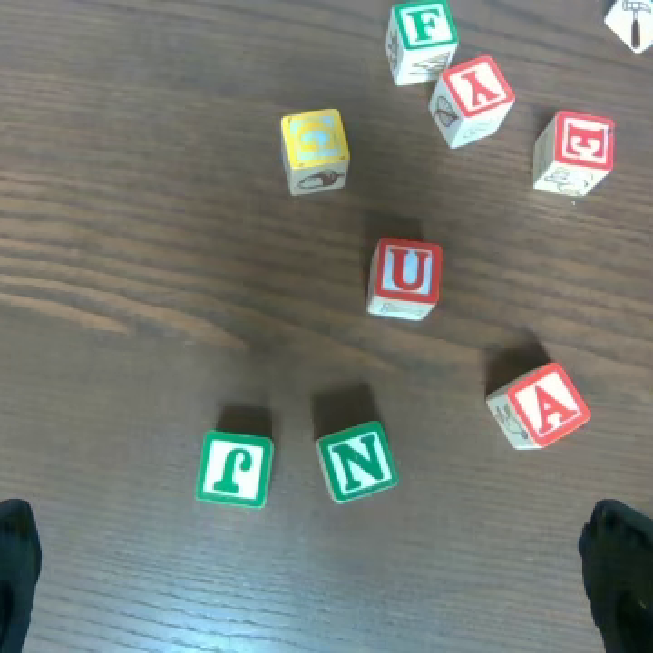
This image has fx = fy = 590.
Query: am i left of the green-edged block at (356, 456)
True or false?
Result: true
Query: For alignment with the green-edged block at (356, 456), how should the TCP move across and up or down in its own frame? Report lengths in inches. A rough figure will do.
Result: 1 right / 4 down
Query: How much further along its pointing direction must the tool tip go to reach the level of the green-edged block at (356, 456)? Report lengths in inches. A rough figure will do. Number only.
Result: 5
